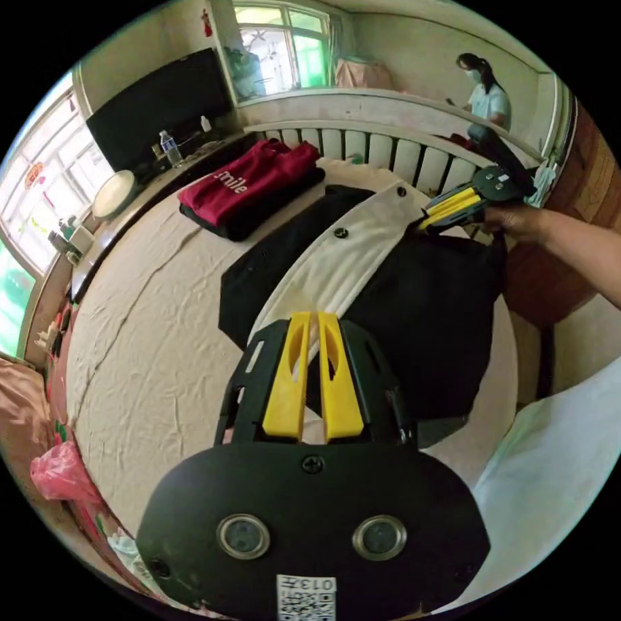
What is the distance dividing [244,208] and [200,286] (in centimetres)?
18.3

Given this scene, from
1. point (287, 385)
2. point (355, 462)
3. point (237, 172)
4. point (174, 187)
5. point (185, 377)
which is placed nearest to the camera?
point (355, 462)

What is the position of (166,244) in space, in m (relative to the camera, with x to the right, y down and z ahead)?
(-0.409, -0.189, 0.434)

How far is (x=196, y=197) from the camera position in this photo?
1.207ft

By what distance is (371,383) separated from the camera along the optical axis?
75 millimetres

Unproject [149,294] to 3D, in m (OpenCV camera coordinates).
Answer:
(-0.384, -0.040, 0.359)

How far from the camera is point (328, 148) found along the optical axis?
0.81 m

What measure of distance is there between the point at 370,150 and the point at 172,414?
3.854ft

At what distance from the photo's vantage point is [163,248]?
1.406 feet

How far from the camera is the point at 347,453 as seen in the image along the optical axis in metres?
0.05

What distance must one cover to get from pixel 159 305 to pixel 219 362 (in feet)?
0.72

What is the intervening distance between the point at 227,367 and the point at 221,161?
44.68 inches

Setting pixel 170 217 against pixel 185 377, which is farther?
pixel 170 217

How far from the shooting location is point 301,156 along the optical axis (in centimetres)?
38.4

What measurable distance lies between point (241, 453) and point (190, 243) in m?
0.51

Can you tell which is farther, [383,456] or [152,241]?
[152,241]

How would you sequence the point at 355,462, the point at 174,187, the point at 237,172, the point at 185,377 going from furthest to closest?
the point at 174,187, the point at 237,172, the point at 185,377, the point at 355,462

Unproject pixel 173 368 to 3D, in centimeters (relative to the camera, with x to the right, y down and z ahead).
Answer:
(-24.1, 10.0, 27.4)

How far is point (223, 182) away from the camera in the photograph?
384 mm

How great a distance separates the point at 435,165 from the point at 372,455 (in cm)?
103.1

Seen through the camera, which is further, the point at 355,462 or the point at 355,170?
the point at 355,170

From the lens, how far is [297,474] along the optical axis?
4.1cm

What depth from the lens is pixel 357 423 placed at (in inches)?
2.42
